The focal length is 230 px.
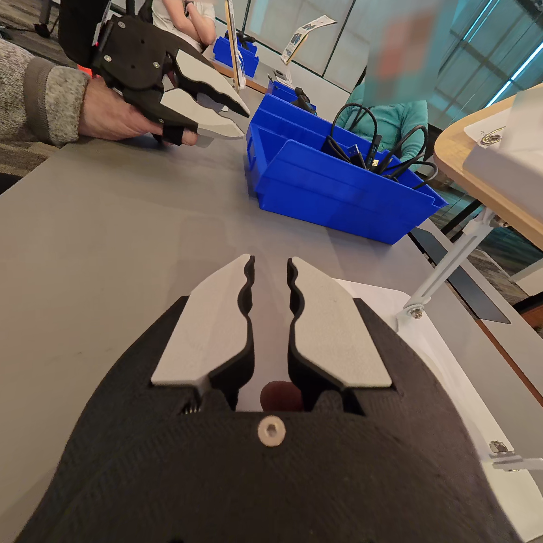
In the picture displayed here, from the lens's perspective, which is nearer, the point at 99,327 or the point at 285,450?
the point at 285,450

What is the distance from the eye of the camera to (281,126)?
42.1 cm

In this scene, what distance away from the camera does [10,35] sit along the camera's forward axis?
2077 mm

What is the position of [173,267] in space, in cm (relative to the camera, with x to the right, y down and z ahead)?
(-8.9, -0.4, 20.7)

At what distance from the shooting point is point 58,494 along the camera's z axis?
4.4cm

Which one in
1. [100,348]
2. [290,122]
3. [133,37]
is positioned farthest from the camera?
[290,122]

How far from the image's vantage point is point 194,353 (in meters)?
0.071

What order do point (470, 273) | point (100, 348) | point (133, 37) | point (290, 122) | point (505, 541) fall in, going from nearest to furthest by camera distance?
point (505, 541), point (100, 348), point (133, 37), point (290, 122), point (470, 273)

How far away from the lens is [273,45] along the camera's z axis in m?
3.862

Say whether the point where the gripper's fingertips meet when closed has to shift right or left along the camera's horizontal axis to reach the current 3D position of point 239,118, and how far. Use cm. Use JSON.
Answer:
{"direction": "left", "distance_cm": 8.7}

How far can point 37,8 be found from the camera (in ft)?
9.099

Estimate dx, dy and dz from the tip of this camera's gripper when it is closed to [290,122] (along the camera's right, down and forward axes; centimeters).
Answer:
(3.6, -26.6, 27.4)

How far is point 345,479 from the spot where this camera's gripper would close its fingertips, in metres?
0.113

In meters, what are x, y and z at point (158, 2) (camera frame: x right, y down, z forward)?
(-0.696, -1.661, 1.406)

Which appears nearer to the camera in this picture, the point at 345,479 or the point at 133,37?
the point at 345,479

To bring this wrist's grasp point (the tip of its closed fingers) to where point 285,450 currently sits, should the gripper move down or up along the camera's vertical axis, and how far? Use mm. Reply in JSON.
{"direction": "down", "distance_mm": 45}

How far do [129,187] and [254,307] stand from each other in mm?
196

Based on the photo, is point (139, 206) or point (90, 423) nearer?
point (90, 423)

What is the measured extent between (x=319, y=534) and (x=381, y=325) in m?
0.060

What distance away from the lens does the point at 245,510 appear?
1.57 inches

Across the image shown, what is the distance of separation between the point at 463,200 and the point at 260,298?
18.879 feet

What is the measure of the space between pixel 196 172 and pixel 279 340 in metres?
0.267

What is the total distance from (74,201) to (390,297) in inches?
14.44

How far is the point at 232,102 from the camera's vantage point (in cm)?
27.3

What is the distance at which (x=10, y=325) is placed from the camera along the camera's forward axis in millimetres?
136

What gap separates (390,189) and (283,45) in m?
5.146

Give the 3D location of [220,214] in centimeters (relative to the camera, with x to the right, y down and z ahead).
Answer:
(-6.4, -7.1, 28.5)
